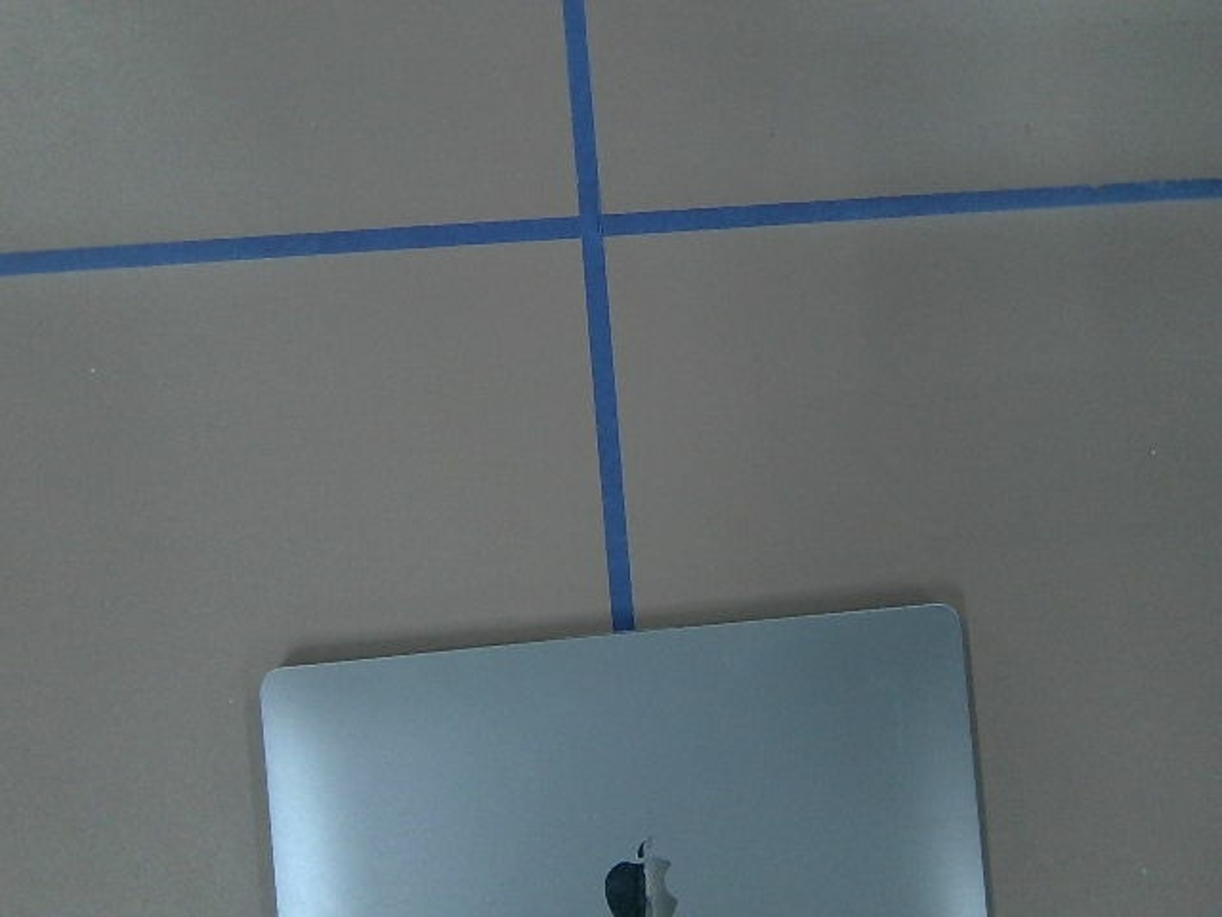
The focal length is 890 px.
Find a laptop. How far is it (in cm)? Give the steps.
Location: (757, 768)
Opposite edges: (272, 814), (972, 759)
Size in the image = √((972 - 272)² + (814 - 759)²) = 702 px
Actual size ≈ 30.0 cm
Distance = focal length · actual size / size in the image = 890 · 30.0 / 702 = 38.0 cm
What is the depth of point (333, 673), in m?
0.374
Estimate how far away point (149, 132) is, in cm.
38.1
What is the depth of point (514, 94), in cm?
39.0
